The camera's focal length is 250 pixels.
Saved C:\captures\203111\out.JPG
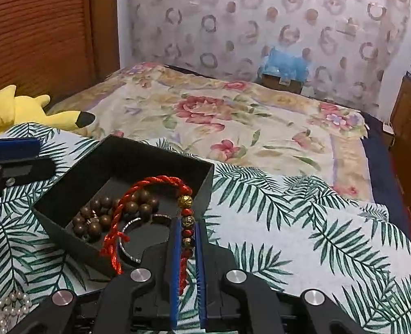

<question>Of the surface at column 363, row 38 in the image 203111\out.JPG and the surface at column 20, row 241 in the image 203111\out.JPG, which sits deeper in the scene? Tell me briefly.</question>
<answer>Farther: the surface at column 363, row 38 in the image 203111\out.JPG</answer>
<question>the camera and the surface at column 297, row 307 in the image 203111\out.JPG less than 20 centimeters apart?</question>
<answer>yes</answer>
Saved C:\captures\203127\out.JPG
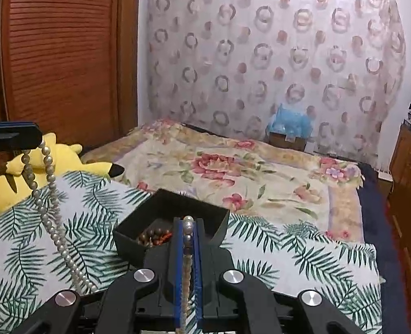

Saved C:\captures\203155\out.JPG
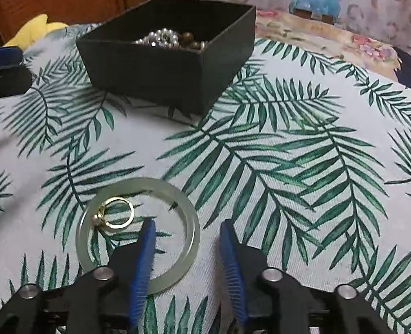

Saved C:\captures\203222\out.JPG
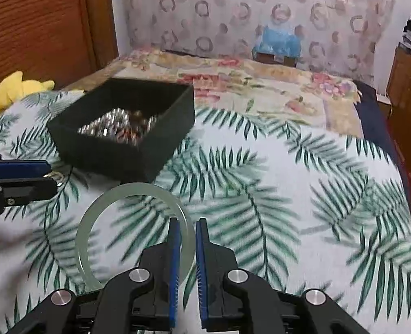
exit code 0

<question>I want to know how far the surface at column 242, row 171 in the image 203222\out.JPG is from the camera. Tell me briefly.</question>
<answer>Its depth is about 26 centimeters.</answer>
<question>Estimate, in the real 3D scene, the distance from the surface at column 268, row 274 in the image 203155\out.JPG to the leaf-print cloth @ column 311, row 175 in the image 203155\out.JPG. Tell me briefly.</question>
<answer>Around 10 centimeters, point to point.</answer>
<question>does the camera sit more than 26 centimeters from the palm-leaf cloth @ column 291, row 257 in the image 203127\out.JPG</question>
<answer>yes</answer>
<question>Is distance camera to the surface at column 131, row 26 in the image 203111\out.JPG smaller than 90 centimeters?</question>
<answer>no</answer>
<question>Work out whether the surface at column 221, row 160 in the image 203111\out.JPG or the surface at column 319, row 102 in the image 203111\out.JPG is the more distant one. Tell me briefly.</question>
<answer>Looks like the surface at column 319, row 102 in the image 203111\out.JPG.</answer>
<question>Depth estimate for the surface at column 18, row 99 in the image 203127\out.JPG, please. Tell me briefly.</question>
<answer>Roughly 81 centimeters from the viewpoint.</answer>
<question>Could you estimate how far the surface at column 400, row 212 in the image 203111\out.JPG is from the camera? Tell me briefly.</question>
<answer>Looks like 66 centimeters.</answer>
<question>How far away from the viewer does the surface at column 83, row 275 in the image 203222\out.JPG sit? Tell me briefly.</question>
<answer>Somewhere near 12 centimeters.</answer>
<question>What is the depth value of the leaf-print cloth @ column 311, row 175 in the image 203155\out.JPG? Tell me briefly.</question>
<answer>Maybe 16 centimeters.</answer>
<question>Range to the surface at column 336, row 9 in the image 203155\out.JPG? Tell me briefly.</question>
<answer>The camera is 138 centimeters from the surface at column 336, row 9 in the image 203155\out.JPG.</answer>
